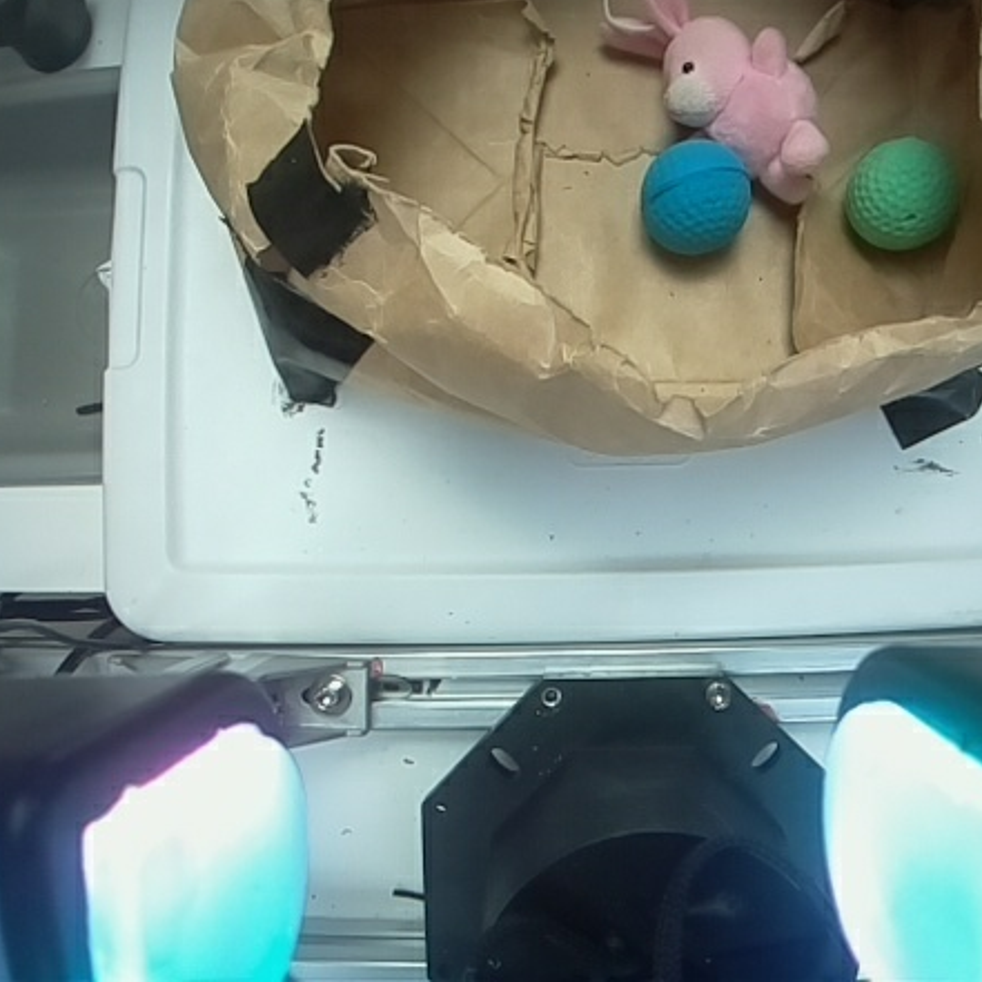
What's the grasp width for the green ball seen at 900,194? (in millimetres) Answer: ~38 millimetres
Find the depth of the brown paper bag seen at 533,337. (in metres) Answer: ~0.162 metres
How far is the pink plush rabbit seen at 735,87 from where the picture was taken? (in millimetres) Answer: ~261 millimetres
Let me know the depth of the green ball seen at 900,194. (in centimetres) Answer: ~25.3 centimetres
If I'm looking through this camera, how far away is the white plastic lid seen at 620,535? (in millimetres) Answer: ~279 millimetres
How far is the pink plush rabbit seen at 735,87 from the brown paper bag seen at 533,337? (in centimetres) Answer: ~16.3 centimetres
